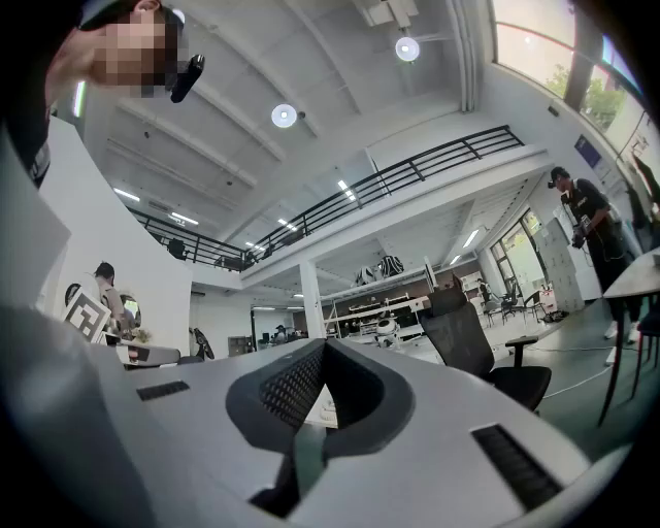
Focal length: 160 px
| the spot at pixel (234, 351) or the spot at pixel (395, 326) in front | the spot at pixel (395, 326) |
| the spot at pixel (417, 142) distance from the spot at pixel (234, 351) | 7.50 m |
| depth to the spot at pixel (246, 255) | 4.61 m |
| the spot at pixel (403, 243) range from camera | 3.44 m |
